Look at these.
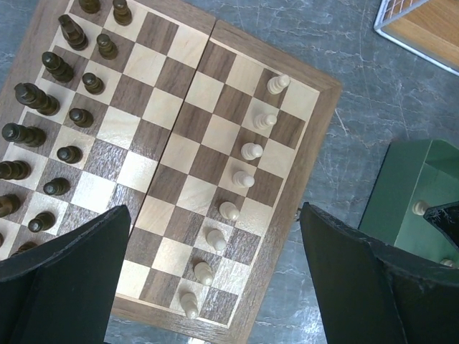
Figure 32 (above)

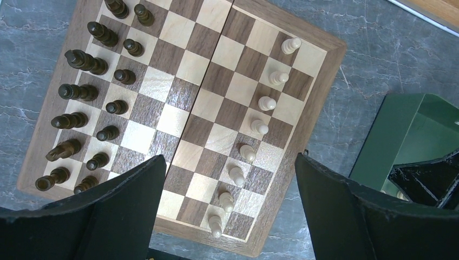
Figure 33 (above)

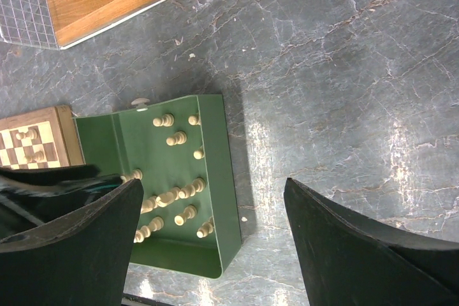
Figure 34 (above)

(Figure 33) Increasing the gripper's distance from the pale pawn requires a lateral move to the left.
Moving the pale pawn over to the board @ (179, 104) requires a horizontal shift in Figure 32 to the left.
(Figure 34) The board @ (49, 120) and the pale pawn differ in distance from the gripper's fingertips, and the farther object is the board.
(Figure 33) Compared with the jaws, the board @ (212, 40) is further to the left in the image.
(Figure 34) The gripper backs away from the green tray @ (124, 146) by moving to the right.
